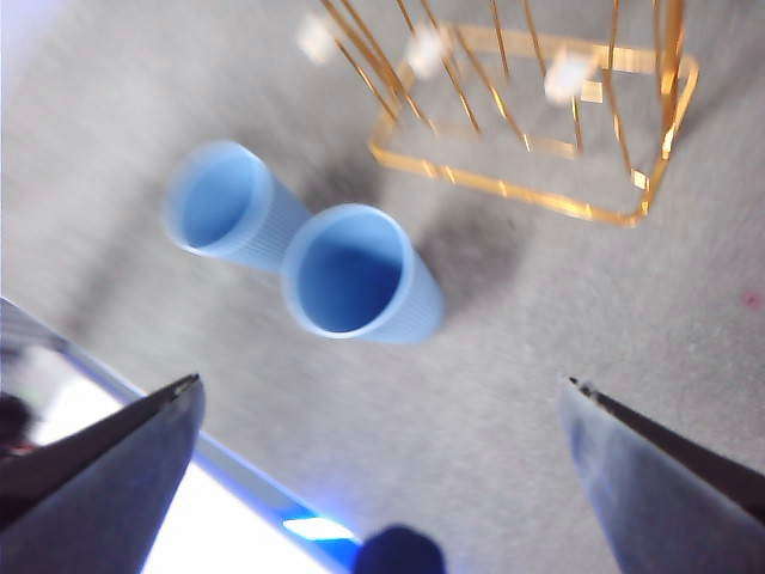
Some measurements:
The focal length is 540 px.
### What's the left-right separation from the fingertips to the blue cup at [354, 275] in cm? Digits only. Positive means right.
-2.6

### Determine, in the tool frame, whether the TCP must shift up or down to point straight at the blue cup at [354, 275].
down

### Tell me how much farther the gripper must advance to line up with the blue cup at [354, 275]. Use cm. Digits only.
24.6

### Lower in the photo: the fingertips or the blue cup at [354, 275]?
the fingertips

